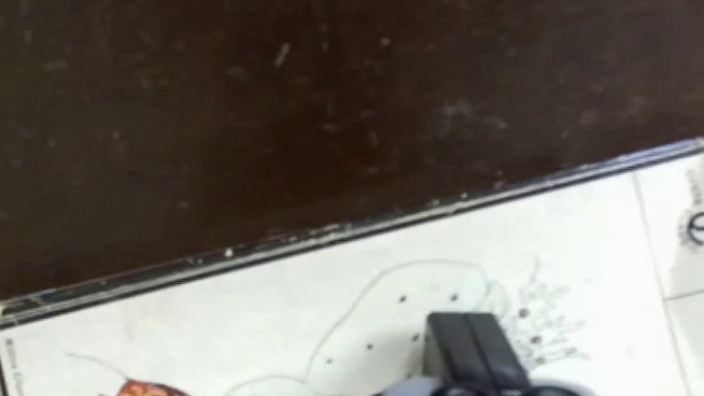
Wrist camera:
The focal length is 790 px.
Q: Camera-to-top paperback @ [567, 259] range?
A: approximately 18.7 cm
Q: Guess how far the point at [287, 249] is from the lens.
A: approximately 18.5 cm
Q: Estimate the real-world distance between the point at [393, 281] and the top paperback @ [567, 259].
A: approximately 4.1 cm
